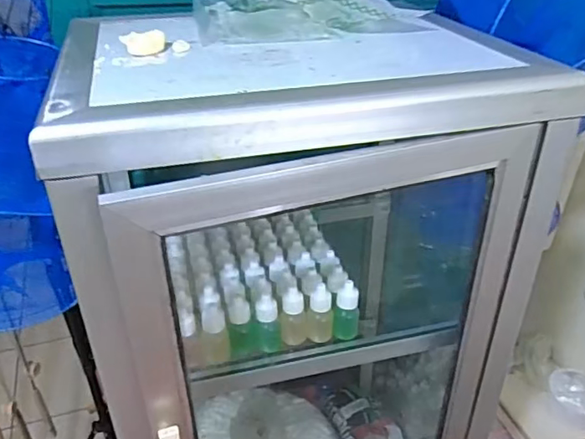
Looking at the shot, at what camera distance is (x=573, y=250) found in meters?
0.90

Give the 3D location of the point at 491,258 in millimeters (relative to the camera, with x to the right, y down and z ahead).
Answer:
(157, 31, 423)

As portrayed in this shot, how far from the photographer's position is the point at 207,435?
2.401 ft

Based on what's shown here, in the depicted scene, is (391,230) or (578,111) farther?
(391,230)

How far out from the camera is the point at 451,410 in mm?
513

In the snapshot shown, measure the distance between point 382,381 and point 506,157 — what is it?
810 millimetres

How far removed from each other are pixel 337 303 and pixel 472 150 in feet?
0.58

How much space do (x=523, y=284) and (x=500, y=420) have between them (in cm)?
57.9

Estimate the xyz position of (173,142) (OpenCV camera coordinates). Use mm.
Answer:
(-68, -44, 310)

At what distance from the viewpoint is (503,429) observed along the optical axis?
2.977 feet

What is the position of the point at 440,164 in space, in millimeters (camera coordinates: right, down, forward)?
(99, -36, 359)

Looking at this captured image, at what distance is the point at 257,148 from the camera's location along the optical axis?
319mm

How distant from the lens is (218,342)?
453 mm

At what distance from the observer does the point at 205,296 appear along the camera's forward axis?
17.69 inches

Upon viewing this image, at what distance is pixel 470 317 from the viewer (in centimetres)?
45.0

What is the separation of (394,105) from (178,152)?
0.14 meters

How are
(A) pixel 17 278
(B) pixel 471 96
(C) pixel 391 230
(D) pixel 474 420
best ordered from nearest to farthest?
1. (B) pixel 471 96
2. (D) pixel 474 420
3. (A) pixel 17 278
4. (C) pixel 391 230

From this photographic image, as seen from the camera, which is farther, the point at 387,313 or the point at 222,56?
the point at 387,313

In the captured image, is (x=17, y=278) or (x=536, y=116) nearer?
(x=536, y=116)

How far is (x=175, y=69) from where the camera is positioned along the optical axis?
0.39 meters

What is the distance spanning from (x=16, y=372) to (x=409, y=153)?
1.10m

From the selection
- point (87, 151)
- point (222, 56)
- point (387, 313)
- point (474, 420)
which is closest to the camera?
point (87, 151)

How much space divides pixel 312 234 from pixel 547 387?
0.60m
